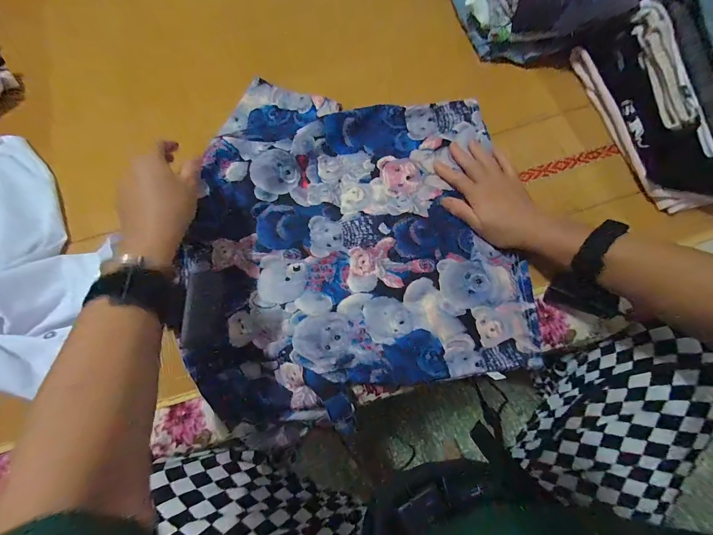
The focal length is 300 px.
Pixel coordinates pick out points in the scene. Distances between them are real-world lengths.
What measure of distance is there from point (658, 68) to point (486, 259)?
1.120 feet

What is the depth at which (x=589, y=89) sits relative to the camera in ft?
1.53

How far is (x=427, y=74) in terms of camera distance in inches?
19.94

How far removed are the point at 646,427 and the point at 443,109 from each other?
1.586ft

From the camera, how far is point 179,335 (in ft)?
1.16

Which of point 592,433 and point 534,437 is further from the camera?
point 534,437

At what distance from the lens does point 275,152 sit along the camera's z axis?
42.1 centimetres

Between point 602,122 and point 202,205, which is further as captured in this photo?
point 602,122

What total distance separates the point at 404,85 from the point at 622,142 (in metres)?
0.34

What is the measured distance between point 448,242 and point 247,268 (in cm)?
27.1

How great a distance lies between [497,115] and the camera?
1.546 ft

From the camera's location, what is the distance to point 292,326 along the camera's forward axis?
1.245 ft

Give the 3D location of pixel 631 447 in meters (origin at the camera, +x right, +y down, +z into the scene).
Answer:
(0.317, 0.207, 0.349)

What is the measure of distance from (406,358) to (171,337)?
277 mm

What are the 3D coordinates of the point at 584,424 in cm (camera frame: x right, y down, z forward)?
(28.9, 19.9, 38.5)

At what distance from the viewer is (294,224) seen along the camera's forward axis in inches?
16.24

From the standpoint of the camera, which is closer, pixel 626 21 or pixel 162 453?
pixel 162 453

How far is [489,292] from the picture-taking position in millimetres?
398

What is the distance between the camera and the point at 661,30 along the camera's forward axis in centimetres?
39.3

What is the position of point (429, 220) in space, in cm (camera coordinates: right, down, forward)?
(10.1, -6.5, 41.9)

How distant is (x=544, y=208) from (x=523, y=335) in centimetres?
17.2
